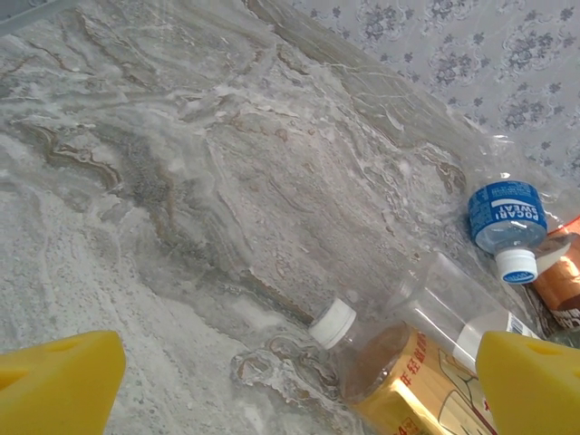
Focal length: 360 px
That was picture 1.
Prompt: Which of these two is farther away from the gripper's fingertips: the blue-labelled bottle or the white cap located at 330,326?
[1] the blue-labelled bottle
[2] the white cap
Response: [1] the blue-labelled bottle

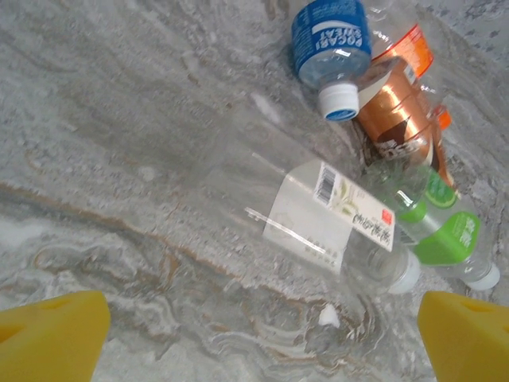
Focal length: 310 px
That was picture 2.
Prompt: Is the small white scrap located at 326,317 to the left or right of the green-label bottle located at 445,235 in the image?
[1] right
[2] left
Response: [2] left

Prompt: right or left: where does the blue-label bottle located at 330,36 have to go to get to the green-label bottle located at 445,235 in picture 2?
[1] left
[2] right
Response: [2] right

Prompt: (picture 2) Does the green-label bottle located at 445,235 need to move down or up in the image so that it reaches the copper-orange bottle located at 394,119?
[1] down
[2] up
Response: [2] up

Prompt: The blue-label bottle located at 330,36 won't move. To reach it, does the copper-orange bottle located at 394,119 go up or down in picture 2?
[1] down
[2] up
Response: [2] up

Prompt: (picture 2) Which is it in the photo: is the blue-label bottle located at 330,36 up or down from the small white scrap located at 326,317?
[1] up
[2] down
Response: [1] up

